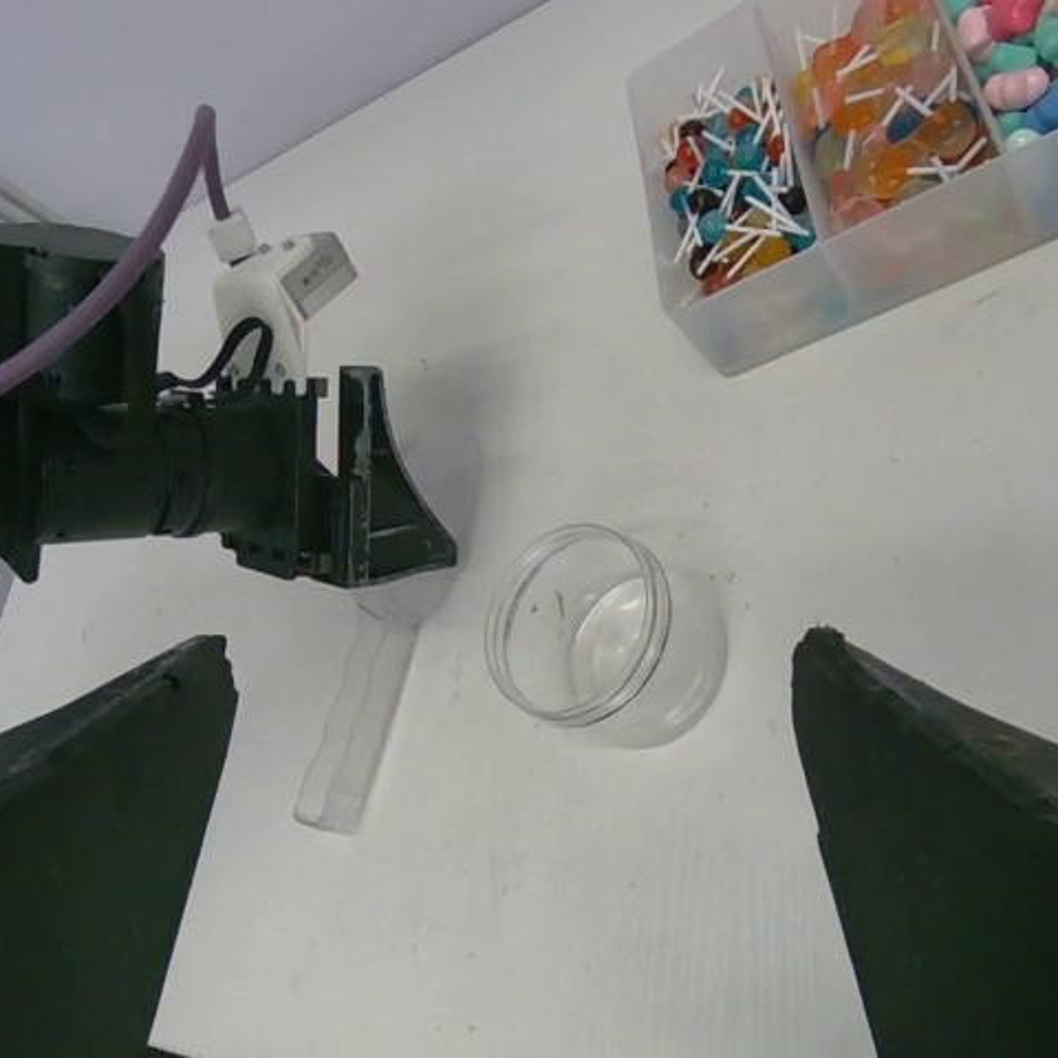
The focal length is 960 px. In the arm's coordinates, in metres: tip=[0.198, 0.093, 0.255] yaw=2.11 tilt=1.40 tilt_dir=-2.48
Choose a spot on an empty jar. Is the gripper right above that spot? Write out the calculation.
Empty jar: pixel (607, 635)
Where the gripper would land: (938, 856)
Gap right in the picture ≈ -0.127 m
Gap up in the picture ≈ 0.111 m
Picture right, in the arm's axes = (cos(yaw), sin(yaw)) = (cos(2.11), sin(2.11)) = (-0.513, 0.858)
Picture up, in the arm's axes = (-sin(yaw), cos(yaw)) = (-0.858, -0.513)
Move = gap right · picture right + gap up · picture up = -0.127 · (-0.513, 0.858) + 0.111 · (-0.858, -0.513) = (-0.030, -0.166) m
Goal = tip + move = (0.198, 0.093) + (-0.030, -0.166) = (0.168, -0.073) m
Distance to move = √((-0.030)² + (-0.166)²) = 0.169 m
Lined up (within 0.02 m)? 0.169 ≥ 0.02, so no
